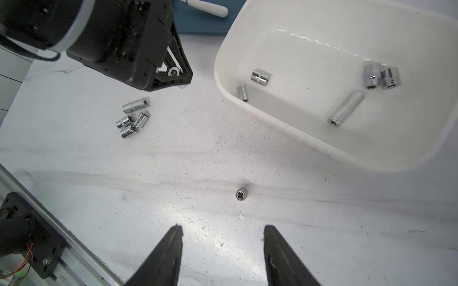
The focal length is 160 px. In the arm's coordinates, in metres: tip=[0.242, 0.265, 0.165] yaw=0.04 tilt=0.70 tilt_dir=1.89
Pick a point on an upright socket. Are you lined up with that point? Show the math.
Upright socket: at (240, 194)
Where the gripper would land, going straight down: (247, 201)
Error right in the image: about -0.008 m
Error up in the image: about 0.010 m
Image right, in the arm's axes = (cos(yaw), sin(yaw)) = (cos(0.04), sin(0.04)) = (0.999, 0.040)
Image up, in the arm's axes = (-sin(yaw), cos(yaw)) = (-0.040, 0.999)
Move = error right * image right + error up * image up = -0.008 * (0.999, 0.040) + 0.010 * (-0.040, 0.999) = (-0.008, 0.010) m
New position = tip + move = (0.242, 0.265) + (-0.008, 0.010) = (0.234, 0.275) m
Length of the move = sqrt((-0.008)^2 + 0.010^2) = 0.013 m
Lined up (within 0.02 m)? 0.013 < 0.02, so yes
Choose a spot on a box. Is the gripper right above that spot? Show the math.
Box: at (299, 71)
Where the gripper would land, going straight down: (247, 201)
Error right in the image: about 0.087 m
Error up in the image: about 0.183 m
Image right, in the arm's axes = (cos(yaw), sin(yaw)) = (cos(0.04), sin(0.04)) = (0.999, 0.040)
Image up, in the arm's axes = (-sin(yaw), cos(yaw)) = (-0.040, 0.999)
Move = error right * image right + error up * image up = 0.087 * (0.999, 0.040) + 0.183 * (-0.040, 0.999) = (0.080, 0.186) m
New position = tip + move = (0.242, 0.265) + (0.080, 0.186) = (0.322, 0.451) m
Length of the move = sqrt(0.080^2 + 0.186^2) = 0.202 m
Lined up (within 0.02 m)? 0.202 >= 0.02, so no
